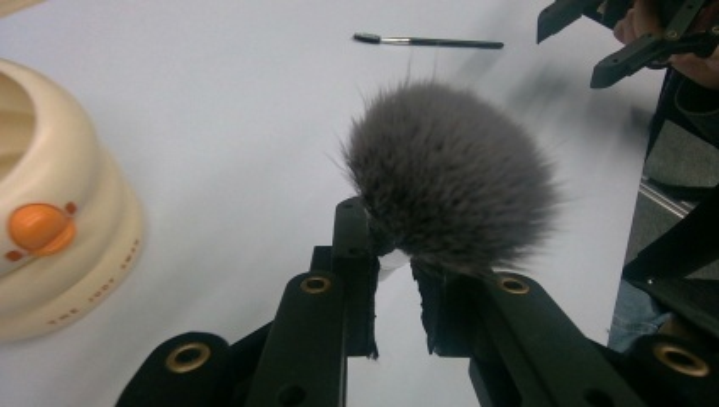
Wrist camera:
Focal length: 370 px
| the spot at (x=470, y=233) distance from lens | 6.8 centimetres |
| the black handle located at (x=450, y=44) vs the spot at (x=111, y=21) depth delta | 8.1 centimetres |
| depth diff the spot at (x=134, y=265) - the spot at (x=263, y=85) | -8.8 centimetres |
